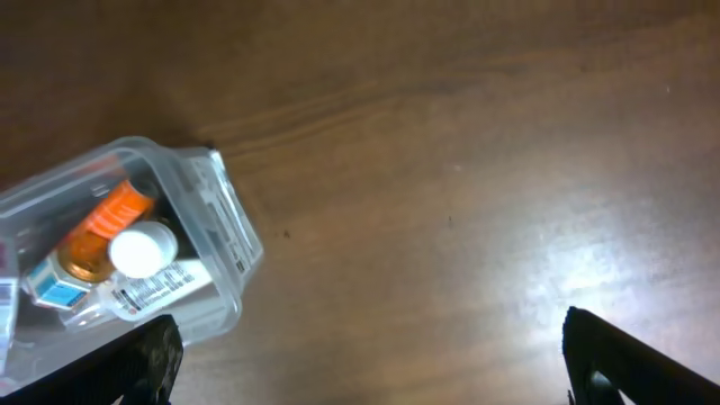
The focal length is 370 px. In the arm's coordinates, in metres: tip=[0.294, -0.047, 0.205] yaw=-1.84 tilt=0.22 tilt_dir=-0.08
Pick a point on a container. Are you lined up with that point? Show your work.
Container: pixel (204, 204)
Spot straight below the gripper: (369, 189)
Offset right in the image: about -0.108 m
Offset up in the image: about 0.002 m
Image right, in the arm's axes = (cos(yaw), sin(yaw)) = (cos(-1.84), sin(-1.84)) = (-0.266, -0.964)
Image up, in the arm's axes = (-sin(yaw), cos(yaw)) = (0.964, -0.266)
Move = offset right * image right + offset up * image up = -0.108 * (-0.266, -0.964) + 0.002 * (0.964, -0.266) = (0.031, 0.104) m
Goal = tip + move = (0.294, -0.047) + (0.031, 0.104) = (0.325, 0.057) m
Length of the move = sqrt(0.031^2 + 0.104^2) = 0.109 m
Lined up (within 0.02 m)? 0.109 >= 0.02, so no
